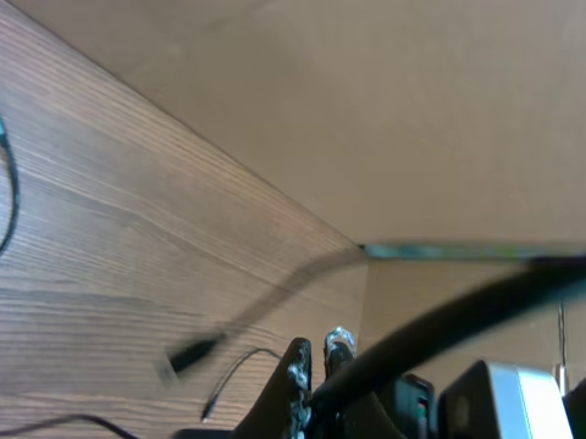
**How far back from the lens is the spot at pixel (x=187, y=215)? Give it in cm.**
60.3 centimetres.

**How far back from the lens is the spot at pixel (x=62, y=167)? Give it in cm.**
47.3 centimetres.

**How far back from the lens is the spot at pixel (x=245, y=388)? Give it in cm.**
67.6 centimetres.

**How far back from the lens is the spot at pixel (x=548, y=189)? Give it in cm.**
56.2 centimetres.

**How far back from the lens is the spot at pixel (x=418, y=315)? Give it in cm.**
92.6 centimetres.

**How far back from the lens is the spot at pixel (x=424, y=277)? Give it in cm.**
95.2 centimetres.

**What's the camera depth reading for the spot at pixel (x=186, y=279)? Give it in cm.**
59.4 centimetres.

